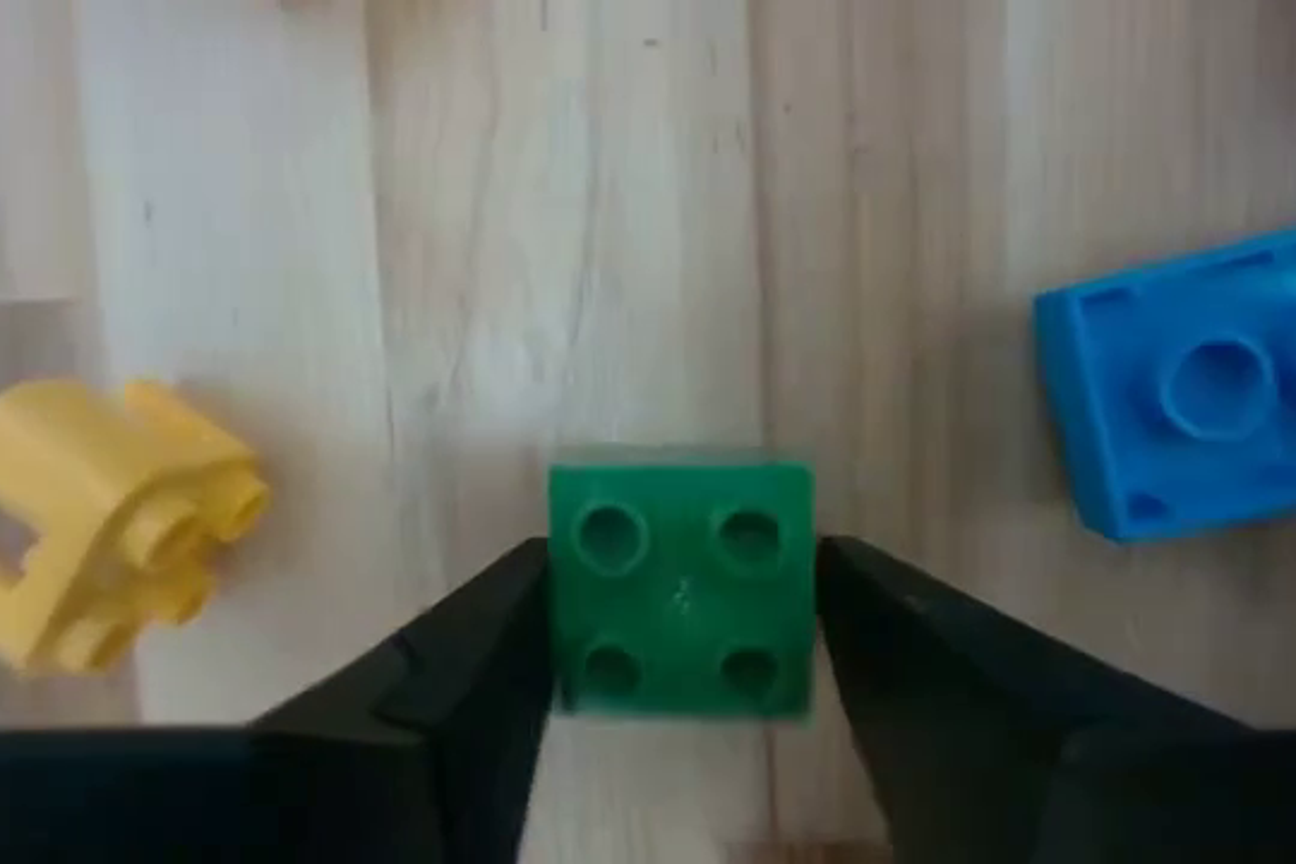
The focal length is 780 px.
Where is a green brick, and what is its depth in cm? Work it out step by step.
Location: (680, 589)
Edge pixels: (553, 590), (812, 590)
Apparent size = 812 - 553 = 259 px
Actual size ≈ 3.0 cm
Depth = focal length · actual size / apparent size = 780 · 3.0 / 259 = 9.0 cm
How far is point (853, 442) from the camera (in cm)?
10.9
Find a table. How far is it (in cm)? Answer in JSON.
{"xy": [217, 241], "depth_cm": 11.4}
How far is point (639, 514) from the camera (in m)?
0.091
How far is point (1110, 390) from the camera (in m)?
0.093
